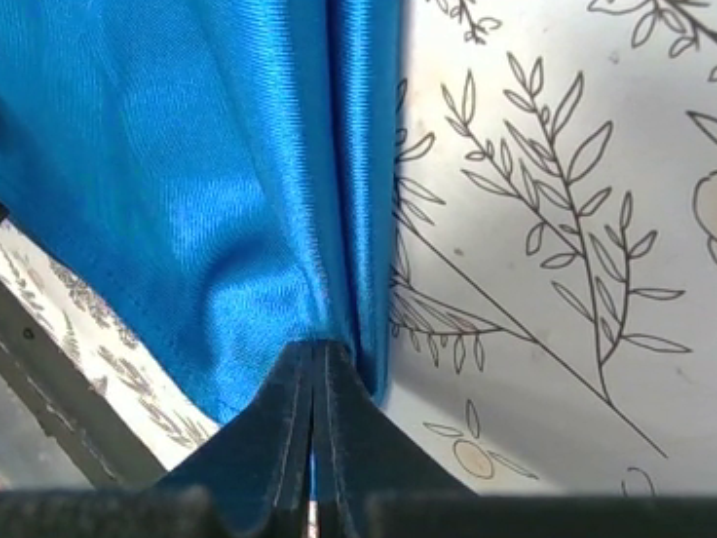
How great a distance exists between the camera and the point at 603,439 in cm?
11.9

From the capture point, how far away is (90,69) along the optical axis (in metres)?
0.153

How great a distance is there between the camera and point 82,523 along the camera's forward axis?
0.032 m

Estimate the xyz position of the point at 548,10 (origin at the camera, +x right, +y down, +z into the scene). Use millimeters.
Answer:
(21, -29, 87)

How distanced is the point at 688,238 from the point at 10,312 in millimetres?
304

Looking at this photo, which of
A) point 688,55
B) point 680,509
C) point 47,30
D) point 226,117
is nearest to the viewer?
point 680,509

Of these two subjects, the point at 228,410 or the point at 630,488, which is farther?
the point at 228,410

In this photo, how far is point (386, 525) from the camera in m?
0.033

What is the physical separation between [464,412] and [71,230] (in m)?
0.123

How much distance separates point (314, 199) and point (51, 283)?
0.180 metres

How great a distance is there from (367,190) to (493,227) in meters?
0.019

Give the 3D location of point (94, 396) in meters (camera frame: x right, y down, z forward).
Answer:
(-0.108, 0.052, 0.308)

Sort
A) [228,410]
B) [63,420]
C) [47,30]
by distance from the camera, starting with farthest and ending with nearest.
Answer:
[63,420], [228,410], [47,30]

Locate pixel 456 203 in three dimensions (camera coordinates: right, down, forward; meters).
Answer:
(0.014, -0.010, 0.113)

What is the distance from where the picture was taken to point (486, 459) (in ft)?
0.471

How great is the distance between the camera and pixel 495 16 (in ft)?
0.299

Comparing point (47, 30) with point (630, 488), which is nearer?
point (630, 488)

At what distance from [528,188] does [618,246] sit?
0.045 ft

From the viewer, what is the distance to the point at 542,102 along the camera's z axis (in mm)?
94

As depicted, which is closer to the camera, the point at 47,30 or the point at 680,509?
the point at 680,509

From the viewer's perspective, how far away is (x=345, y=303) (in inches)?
5.18

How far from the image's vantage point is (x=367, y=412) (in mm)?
104
